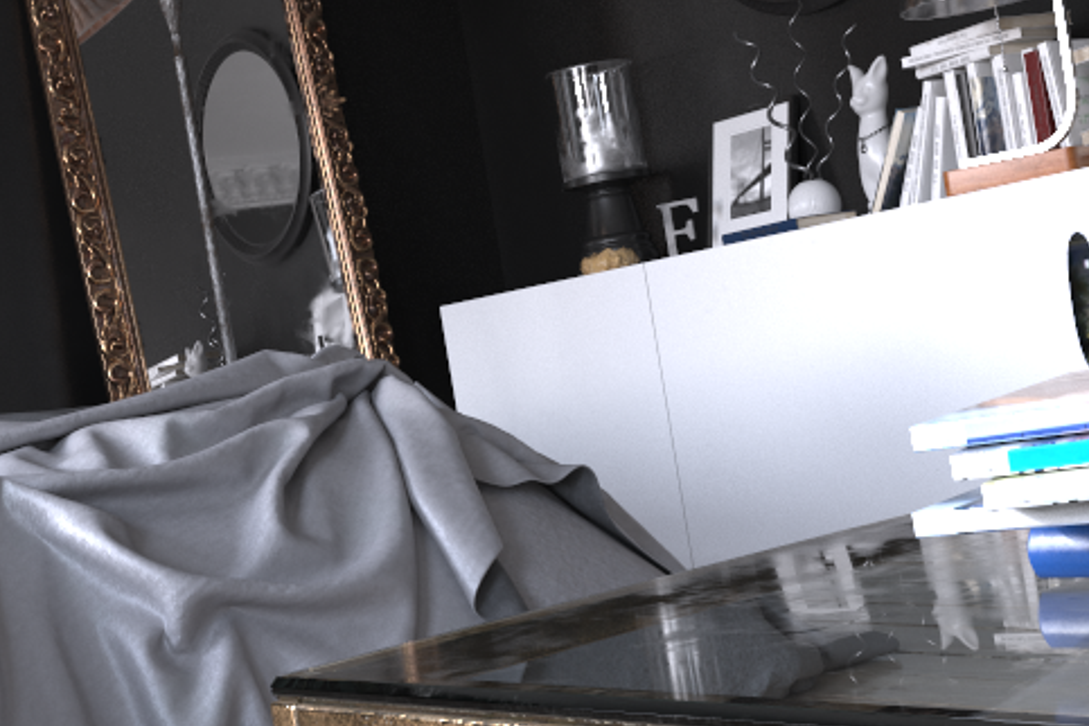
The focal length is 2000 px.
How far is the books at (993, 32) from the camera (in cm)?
467.3
